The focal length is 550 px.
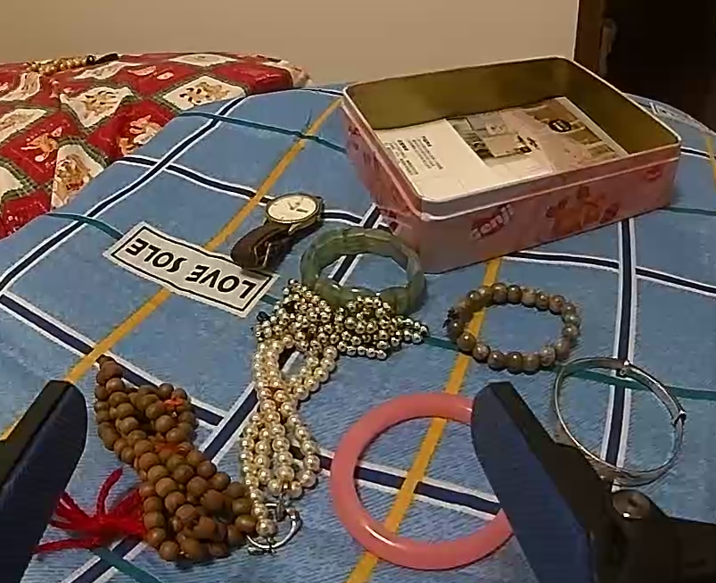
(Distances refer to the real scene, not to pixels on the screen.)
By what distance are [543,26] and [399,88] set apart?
1.12m

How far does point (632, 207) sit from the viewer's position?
32.9cm

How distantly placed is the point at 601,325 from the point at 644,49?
2980 mm

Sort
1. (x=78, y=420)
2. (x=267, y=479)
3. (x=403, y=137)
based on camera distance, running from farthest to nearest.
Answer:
(x=403, y=137) → (x=267, y=479) → (x=78, y=420)

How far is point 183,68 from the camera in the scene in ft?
1.94

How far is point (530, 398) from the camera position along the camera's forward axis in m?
0.24

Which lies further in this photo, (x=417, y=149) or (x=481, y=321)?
(x=417, y=149)

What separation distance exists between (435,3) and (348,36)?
0.27m

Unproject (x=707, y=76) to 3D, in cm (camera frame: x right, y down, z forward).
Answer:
(196.4, -108.5, 239.3)

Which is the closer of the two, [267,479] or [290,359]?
[267,479]

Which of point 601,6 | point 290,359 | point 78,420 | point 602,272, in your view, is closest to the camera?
point 78,420

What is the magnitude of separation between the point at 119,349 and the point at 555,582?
0.23m

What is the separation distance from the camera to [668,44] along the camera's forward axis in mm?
2457

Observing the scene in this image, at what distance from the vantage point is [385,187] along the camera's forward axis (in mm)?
323

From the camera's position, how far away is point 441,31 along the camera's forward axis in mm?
1347

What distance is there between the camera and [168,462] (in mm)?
190

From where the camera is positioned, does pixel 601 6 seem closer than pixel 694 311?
No

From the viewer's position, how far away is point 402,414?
234 mm

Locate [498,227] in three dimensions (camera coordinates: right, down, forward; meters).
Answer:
(0.079, -0.034, 0.298)

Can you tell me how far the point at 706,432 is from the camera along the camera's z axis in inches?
8.42

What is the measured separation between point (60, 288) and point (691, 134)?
497mm

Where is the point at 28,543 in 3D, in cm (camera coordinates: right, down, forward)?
(-5.3, 4.4, 7.3)

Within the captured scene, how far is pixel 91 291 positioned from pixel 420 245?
183 mm
